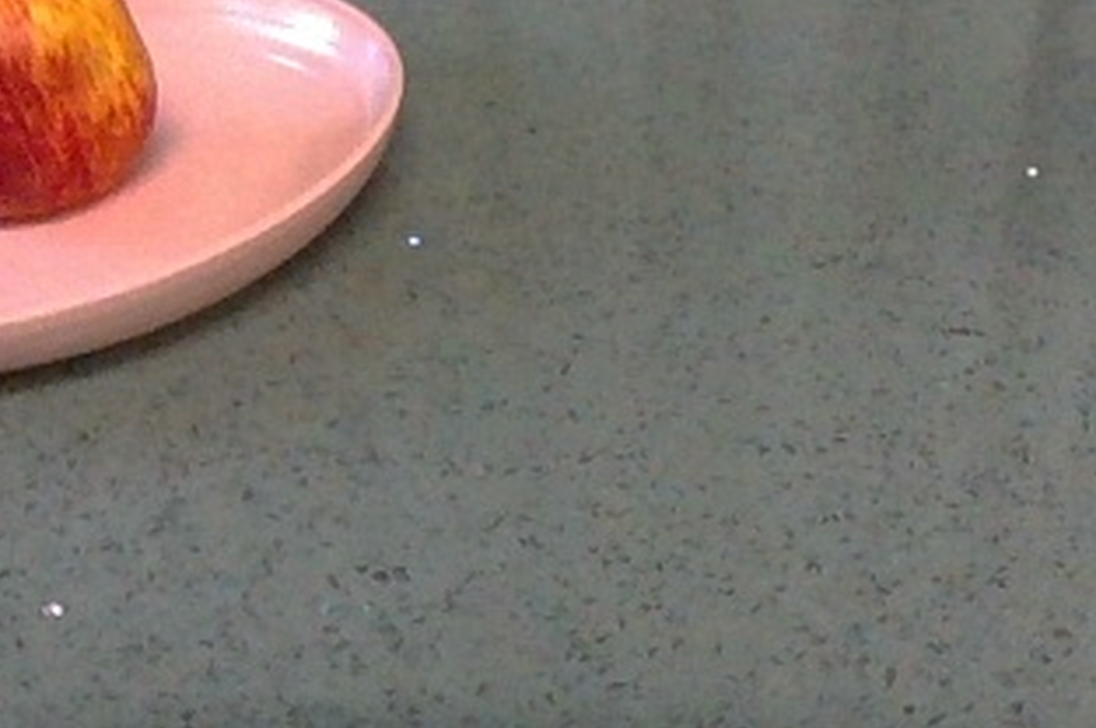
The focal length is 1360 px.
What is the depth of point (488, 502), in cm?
27.4
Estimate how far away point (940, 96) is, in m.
0.421
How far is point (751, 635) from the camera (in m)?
0.245
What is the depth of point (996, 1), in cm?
48.1
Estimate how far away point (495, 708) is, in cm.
23.2
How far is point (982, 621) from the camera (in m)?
0.248
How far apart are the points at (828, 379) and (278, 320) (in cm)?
13.0
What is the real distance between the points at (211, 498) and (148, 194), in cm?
10.7
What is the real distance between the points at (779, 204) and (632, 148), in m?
0.052
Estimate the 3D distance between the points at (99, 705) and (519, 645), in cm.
7.2
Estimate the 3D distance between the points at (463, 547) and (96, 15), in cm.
16.8
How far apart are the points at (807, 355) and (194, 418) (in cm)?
13.6
